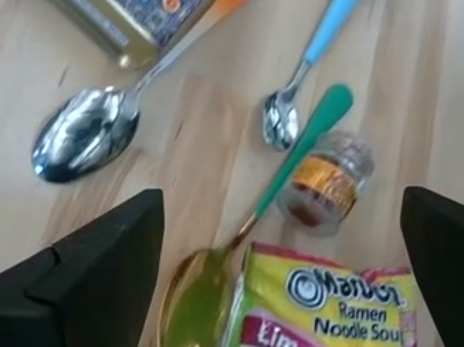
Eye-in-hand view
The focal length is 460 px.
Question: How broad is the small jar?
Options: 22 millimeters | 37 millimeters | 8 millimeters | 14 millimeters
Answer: 37 millimeters

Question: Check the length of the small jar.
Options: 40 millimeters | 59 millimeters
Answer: 59 millimeters

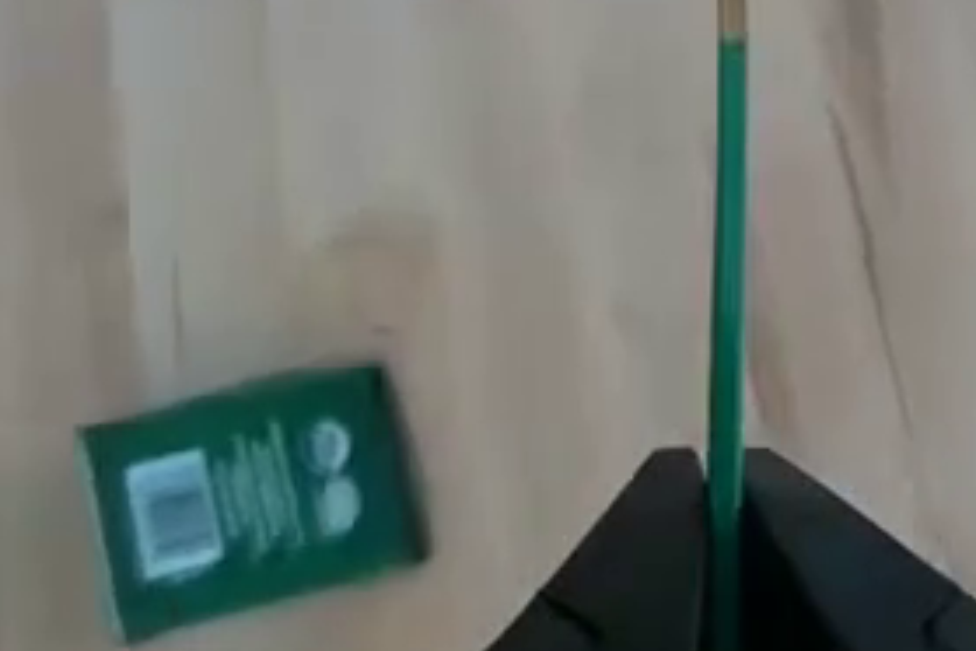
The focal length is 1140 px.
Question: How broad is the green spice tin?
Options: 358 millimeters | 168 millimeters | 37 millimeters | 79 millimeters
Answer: 79 millimeters

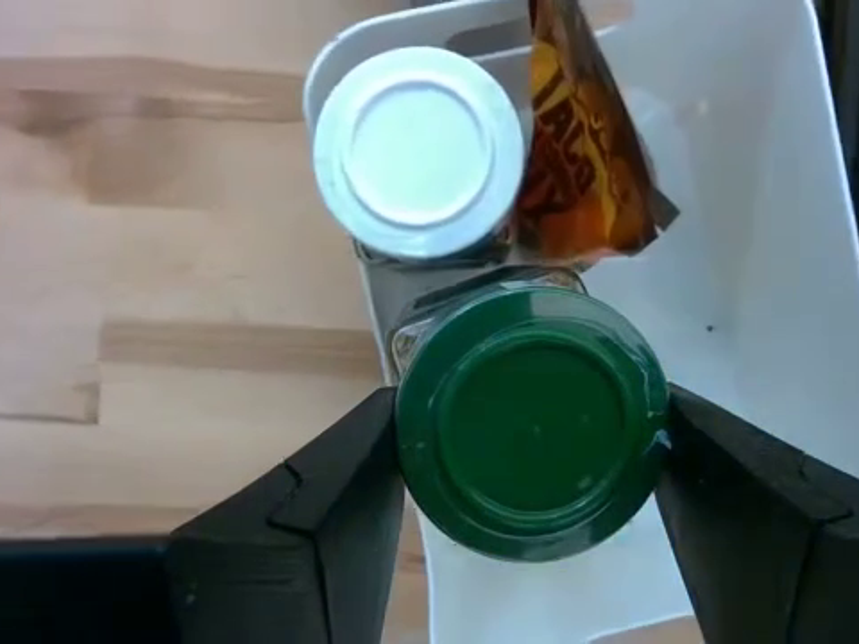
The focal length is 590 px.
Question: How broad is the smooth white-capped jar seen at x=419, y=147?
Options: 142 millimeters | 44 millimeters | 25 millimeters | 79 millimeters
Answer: 44 millimeters

